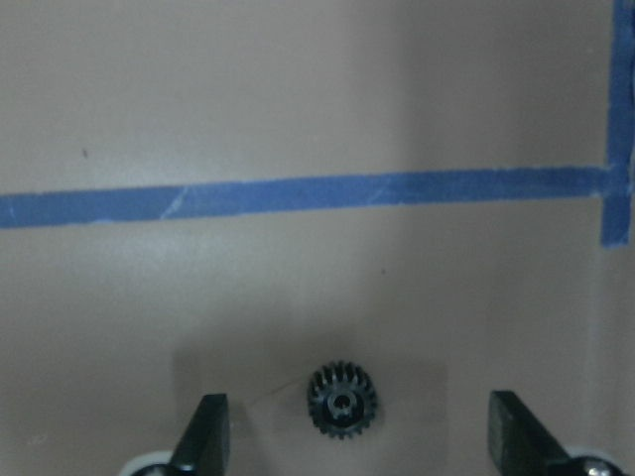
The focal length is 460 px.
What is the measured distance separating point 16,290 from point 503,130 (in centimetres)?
15.8

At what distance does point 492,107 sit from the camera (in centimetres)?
14.1

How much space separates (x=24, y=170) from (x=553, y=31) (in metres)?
0.163

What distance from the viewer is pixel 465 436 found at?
0.159 meters

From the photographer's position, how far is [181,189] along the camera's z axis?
139mm

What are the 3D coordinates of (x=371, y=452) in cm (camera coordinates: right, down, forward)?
(1.8, 7.3, 15.7)

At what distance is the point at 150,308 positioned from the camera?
14.4 centimetres

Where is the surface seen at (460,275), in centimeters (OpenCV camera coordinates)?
(4.6, 1.1, 14.9)

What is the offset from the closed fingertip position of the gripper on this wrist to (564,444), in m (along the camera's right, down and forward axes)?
(0.074, 0.015, 0.002)

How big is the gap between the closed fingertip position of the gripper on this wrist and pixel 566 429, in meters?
0.074

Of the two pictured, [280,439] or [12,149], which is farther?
[280,439]

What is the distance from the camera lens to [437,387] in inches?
6.11

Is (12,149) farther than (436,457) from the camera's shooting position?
No

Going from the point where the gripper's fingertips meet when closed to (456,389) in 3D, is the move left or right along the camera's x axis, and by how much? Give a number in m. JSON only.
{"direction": "right", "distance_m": 0.034}

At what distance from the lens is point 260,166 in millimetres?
140

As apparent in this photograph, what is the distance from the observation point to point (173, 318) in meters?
0.145

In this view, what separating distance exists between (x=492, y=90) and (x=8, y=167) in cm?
14.6

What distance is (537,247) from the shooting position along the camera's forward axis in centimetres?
15.0

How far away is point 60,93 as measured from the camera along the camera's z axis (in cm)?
13.2

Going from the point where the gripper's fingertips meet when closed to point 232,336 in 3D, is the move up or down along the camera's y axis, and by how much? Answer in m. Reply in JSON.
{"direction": "up", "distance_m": 0.026}

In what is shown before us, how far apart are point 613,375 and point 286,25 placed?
0.158 metres

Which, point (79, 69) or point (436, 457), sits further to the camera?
point (436, 457)

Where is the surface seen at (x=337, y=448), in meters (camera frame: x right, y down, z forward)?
(0.006, 0.071, 0.156)

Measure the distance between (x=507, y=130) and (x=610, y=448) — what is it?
0.120m
